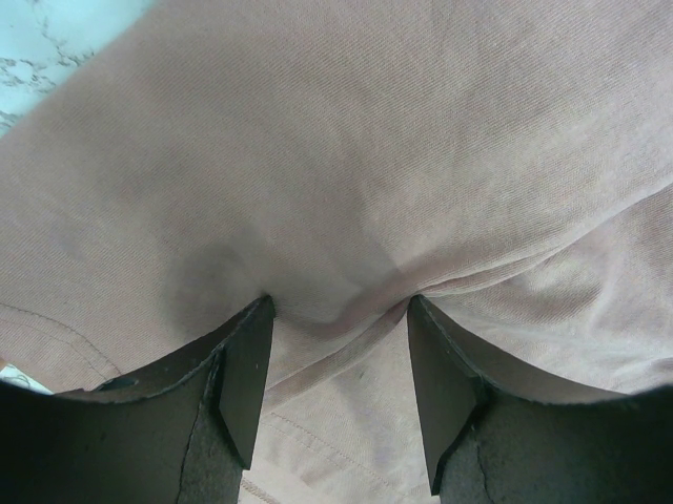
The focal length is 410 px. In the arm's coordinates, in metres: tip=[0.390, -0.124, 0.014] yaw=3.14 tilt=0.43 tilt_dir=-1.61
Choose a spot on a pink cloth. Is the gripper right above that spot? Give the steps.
Pink cloth: at (342, 158)
Spot straight below the gripper: (337, 304)
Offset right in the image ≈ 0.002 m
Offset up in the image ≈ 0.054 m
Image right, in the arm's axes = (cos(yaw), sin(yaw)) = (cos(3.14), sin(3.14)) = (-1.000, 0.002)
Image up, in the arm's axes = (-sin(yaw), cos(yaw)) = (-0.002, -1.000)
Move = offset right * image right + offset up * image up = 0.002 * (-1.000, 0.002) + 0.054 * (-0.002, -1.000) = (-0.002, -0.054) m
Target = tip + move = (0.390, -0.124) + (-0.002, -0.054) = (0.388, -0.178) m
Length of the move = sqrt((-0.002)^2 + (-0.054)^2) = 0.054 m
Lined up (within 0.02 m)? 0.054 >= 0.02, so no
